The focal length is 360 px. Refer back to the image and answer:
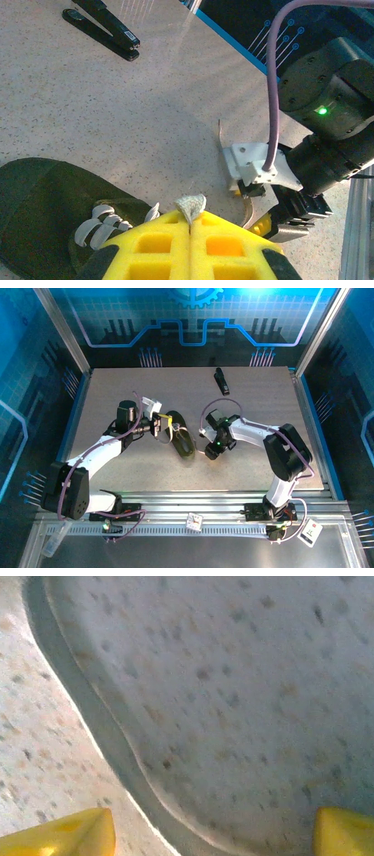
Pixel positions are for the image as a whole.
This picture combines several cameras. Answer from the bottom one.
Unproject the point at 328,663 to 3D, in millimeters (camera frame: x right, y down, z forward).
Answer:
(34, -12, 82)

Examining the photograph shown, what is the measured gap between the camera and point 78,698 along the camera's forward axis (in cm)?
9.6

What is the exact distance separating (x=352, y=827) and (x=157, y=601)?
6.7 centimetres

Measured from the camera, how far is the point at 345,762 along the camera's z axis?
0.296 ft

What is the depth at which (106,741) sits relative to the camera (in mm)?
100

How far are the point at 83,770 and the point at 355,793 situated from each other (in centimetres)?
7.5

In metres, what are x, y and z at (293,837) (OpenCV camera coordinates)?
(0.030, 0.034, 0.101)

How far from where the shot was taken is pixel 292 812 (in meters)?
0.10

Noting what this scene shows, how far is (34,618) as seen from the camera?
0.298ft

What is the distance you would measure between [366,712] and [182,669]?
4.7 cm

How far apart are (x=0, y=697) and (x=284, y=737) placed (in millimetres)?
78

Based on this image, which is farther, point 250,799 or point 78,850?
point 250,799

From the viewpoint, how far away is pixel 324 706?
0.283ft

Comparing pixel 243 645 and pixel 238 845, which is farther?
pixel 238 845

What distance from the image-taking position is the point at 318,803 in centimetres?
9.6

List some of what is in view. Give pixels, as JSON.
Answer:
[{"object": "limp loose lace strand", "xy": [97, 722]}]

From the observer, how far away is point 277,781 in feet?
0.31

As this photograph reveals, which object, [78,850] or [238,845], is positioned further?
[238,845]
